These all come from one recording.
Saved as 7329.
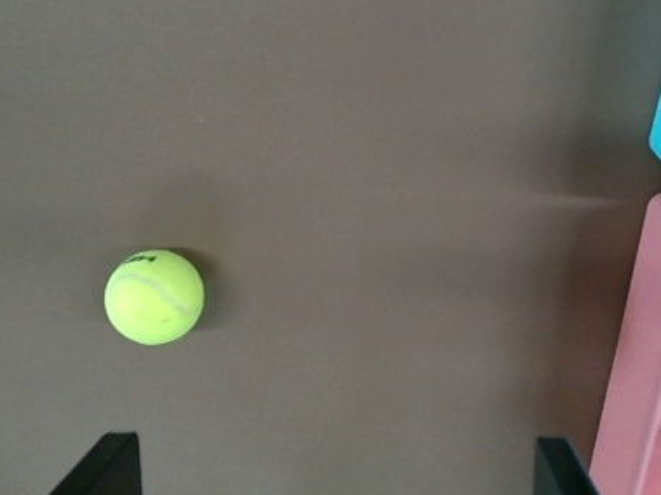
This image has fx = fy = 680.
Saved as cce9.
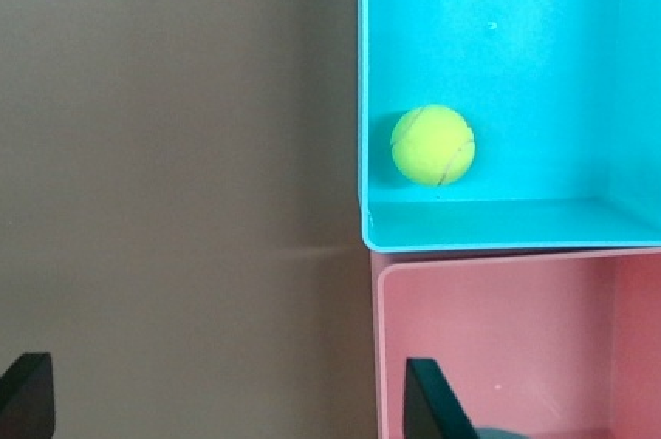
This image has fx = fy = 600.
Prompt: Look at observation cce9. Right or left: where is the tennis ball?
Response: right

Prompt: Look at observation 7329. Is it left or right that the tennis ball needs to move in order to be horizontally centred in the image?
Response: right

